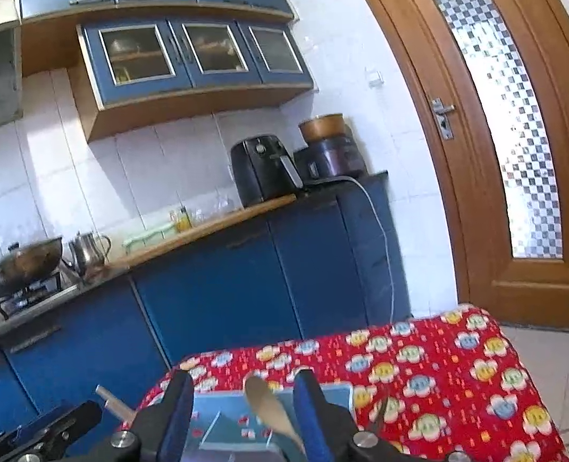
The estimated distance from the wooden spoon @ (x=270, y=413) to point (x=90, y=321) is 63.0 cm.
The distance from the camera to the wooden spoon @ (x=270, y=413) comes out to 22.6 cm.
The distance of point (x=171, y=358) from point (x=65, y=206) is about 76.4 cm.
Of point (x=291, y=201) and point (x=337, y=428), the one with the larger depth is point (x=291, y=201).
In the comparison between point (x=497, y=334) and point (x=65, y=206), the closer to the camera is point (x=497, y=334).
